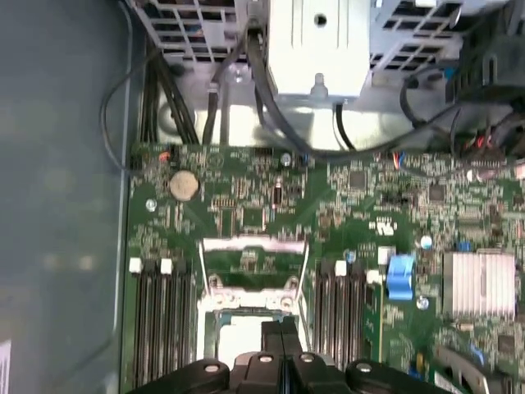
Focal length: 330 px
As the crow flies, the finned silver heatsink @ (480, 283) to the blue clip @ (399, 275) is 5.5 cm.
The camera's distance to the blue clip comes out to 22.7 cm.
The estimated depth of the cpu cover from the camera is 22.4 cm.
Measured across, the blue clip comes to 1.8 cm.
Seen from the camera, the finned silver heatsink lies at a depth of 22.3 cm.
From the viewpoint of this photo, the green motherboard is 23.3 cm away.
End to end, the blue clip spans about 3.2 cm.
